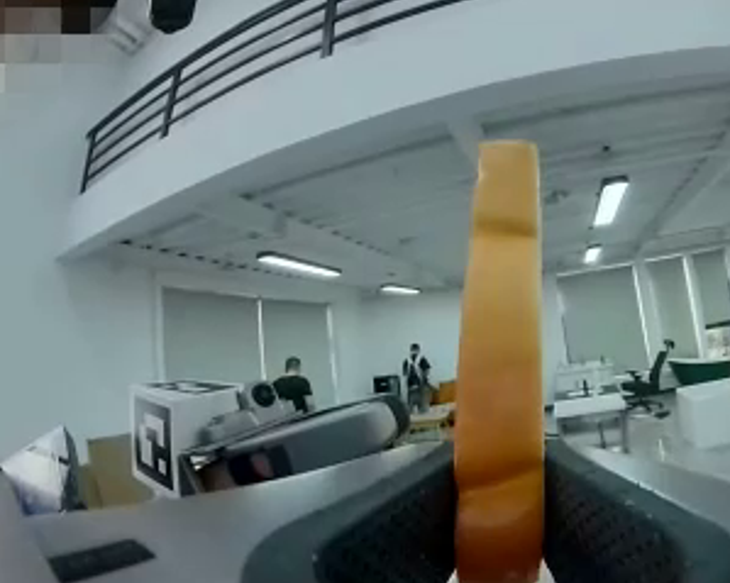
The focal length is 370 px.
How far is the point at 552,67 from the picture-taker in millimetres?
1192

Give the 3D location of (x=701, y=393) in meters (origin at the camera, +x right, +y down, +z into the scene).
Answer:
(3.700, 1.309, 2.959)

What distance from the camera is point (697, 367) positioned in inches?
173.36

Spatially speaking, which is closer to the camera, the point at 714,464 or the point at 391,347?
the point at 714,464

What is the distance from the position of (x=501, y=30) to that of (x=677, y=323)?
6480 mm

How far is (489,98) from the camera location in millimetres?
1434

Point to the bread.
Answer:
[504,352]

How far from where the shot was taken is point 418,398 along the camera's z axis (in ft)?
22.06

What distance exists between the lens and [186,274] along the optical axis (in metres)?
4.86

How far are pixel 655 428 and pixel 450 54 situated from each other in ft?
17.01

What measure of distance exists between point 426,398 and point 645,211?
495.5cm

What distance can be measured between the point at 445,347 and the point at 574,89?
570.3 centimetres

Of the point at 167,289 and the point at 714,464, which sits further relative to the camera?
the point at 167,289

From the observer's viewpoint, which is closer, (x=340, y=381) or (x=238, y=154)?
(x=238, y=154)

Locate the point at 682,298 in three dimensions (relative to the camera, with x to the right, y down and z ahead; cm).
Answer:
(560.2, 23.4, 496.5)

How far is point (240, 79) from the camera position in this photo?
8.098 feet

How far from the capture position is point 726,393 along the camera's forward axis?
8.767 feet

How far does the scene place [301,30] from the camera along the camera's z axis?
7.264 feet
